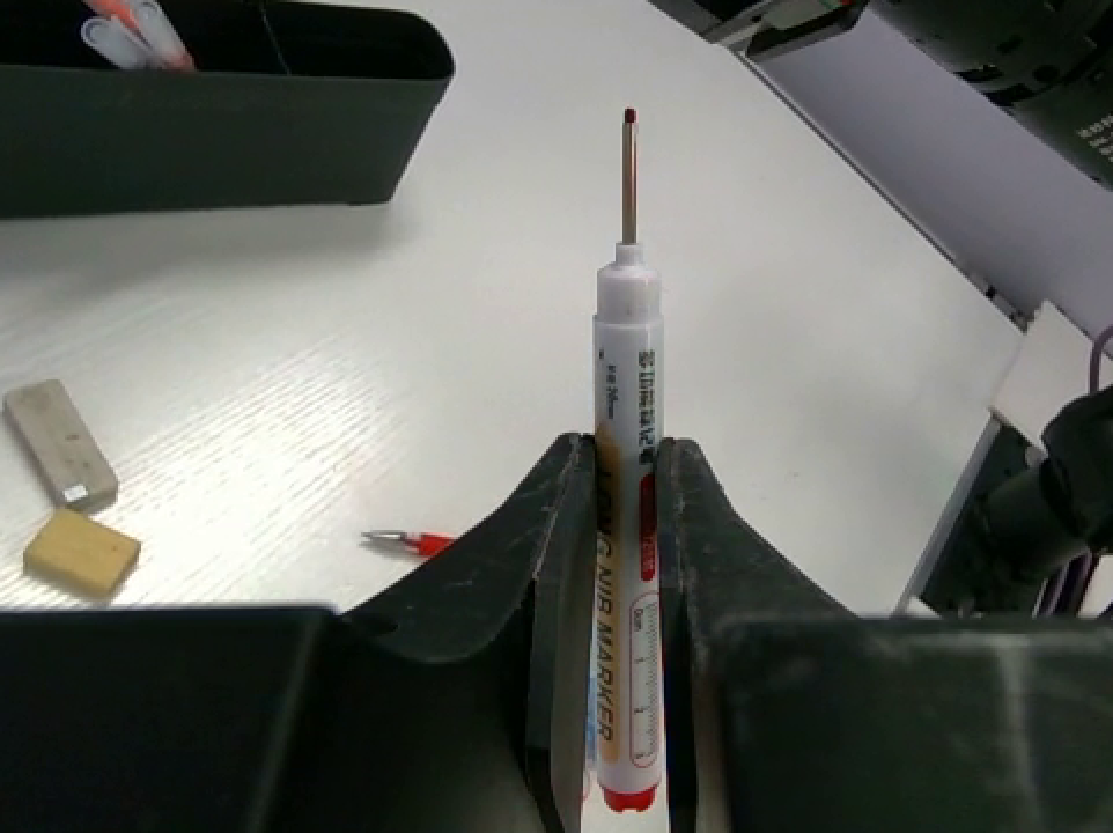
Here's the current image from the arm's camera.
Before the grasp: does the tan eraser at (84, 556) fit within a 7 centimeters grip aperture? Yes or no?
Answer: yes
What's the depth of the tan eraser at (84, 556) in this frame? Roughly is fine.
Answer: 33 centimeters or so.
